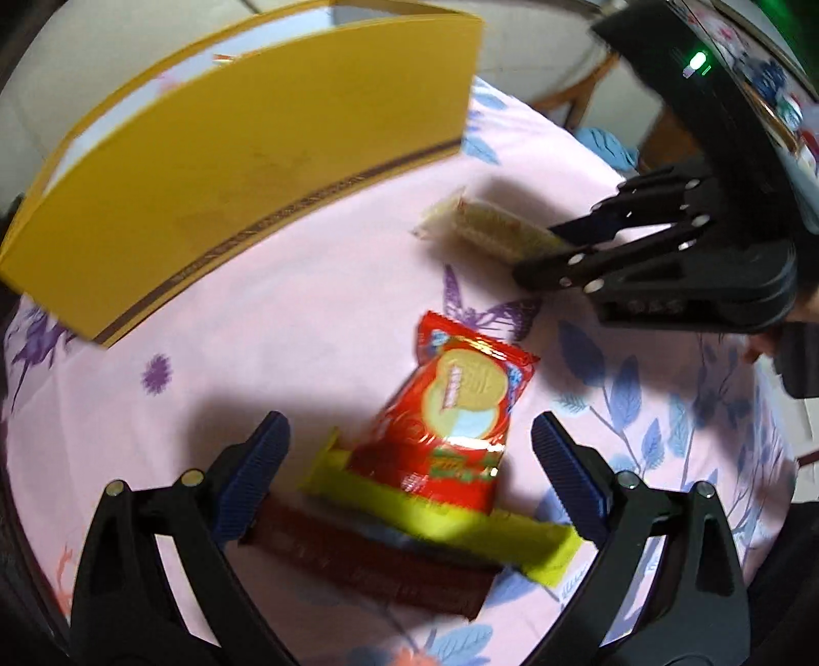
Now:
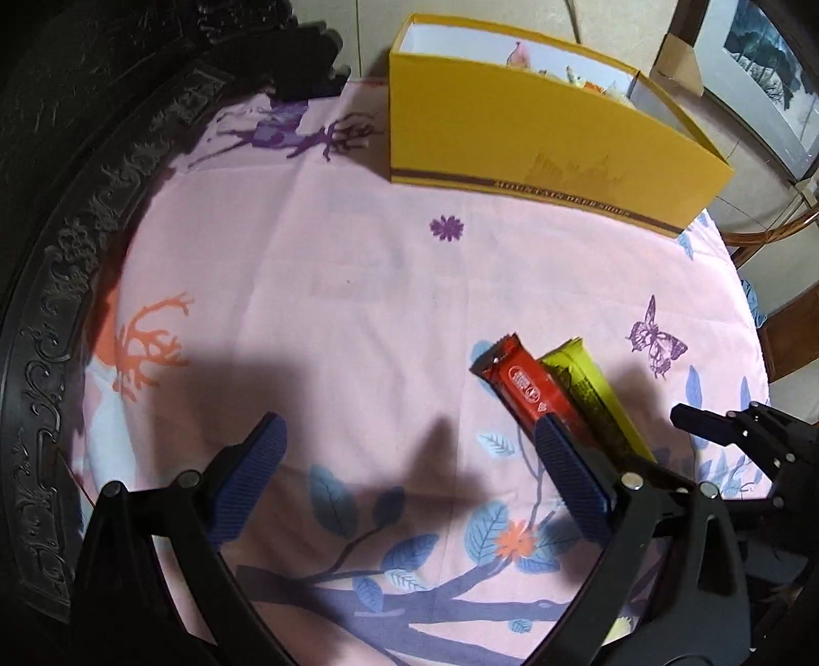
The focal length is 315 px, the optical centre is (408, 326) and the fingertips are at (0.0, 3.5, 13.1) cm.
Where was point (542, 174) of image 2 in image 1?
[205, 231]
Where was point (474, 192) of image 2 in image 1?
[167, 303]
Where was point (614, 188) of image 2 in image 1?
[307, 171]
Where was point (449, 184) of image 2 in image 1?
[141, 315]
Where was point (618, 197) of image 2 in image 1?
[324, 175]
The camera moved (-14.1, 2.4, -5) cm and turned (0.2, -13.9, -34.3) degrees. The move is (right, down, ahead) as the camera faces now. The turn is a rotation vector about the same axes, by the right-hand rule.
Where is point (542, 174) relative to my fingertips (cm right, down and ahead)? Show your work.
In image 1: (205, 231)
Lens distortion: too large to triangulate
Estimated depth ≈ 22.0 cm
Right of the camera ≈ 11.0 cm
Down from the camera ≈ -12.5 cm
From the fingertips = (right, down, depth) − fingertips = (11.0, -12.5, 22.0) − (0.0, 3.5, 13.1) = (11.0, -16.0, 8.9) cm
Is that point where the fingertips would close? no
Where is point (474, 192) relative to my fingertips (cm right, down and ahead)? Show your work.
In image 1: (167, 303)
Lens distortion: too large to triangulate
Estimated depth ≈ 25.3 cm
Right of the camera ≈ 5.8 cm
Down from the camera ≈ -11.7 cm
From the fingertips = (right, down, depth) − fingertips = (5.8, -11.7, 25.3) − (0.0, 3.5, 13.1) = (5.8, -15.2, 12.2) cm
Is that point where the fingertips would close? no
